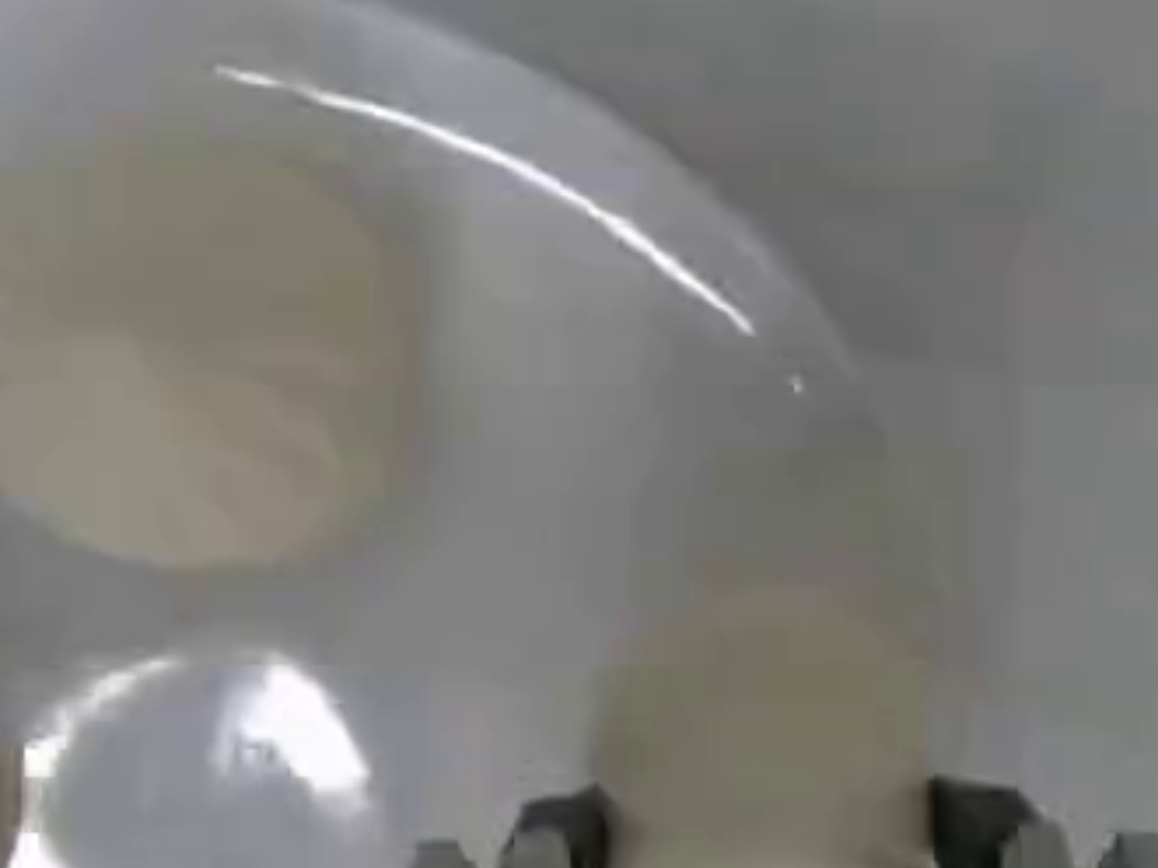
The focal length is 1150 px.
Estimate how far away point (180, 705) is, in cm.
22.5
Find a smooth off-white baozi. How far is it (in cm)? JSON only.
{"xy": [169, 351], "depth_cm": 21.8}
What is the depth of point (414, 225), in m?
0.220
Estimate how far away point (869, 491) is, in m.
0.239
